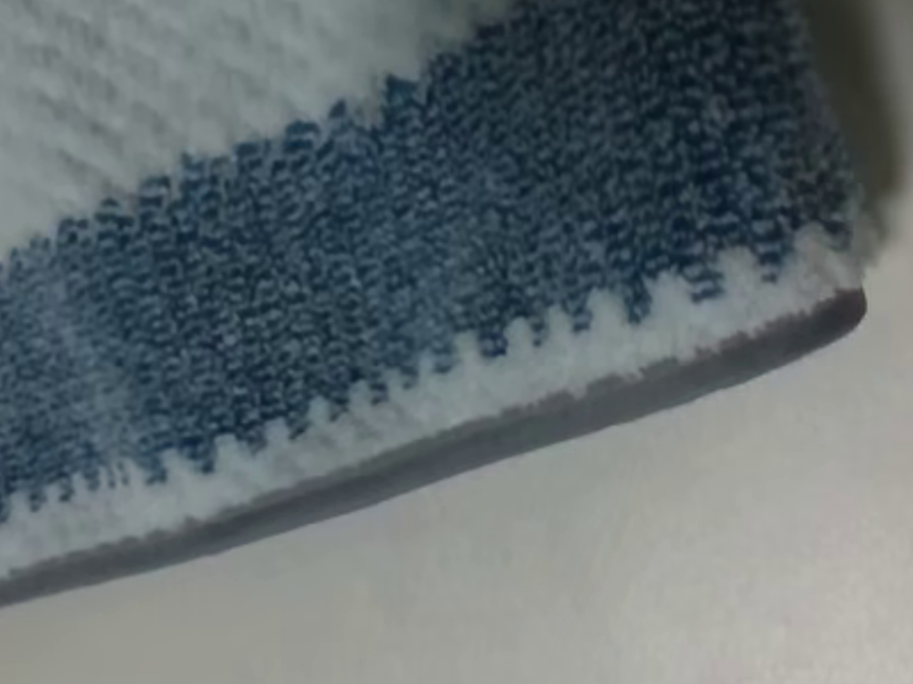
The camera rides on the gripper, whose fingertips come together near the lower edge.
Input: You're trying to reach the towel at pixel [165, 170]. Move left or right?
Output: Left.
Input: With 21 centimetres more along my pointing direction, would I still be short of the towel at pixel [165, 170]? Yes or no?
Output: No.
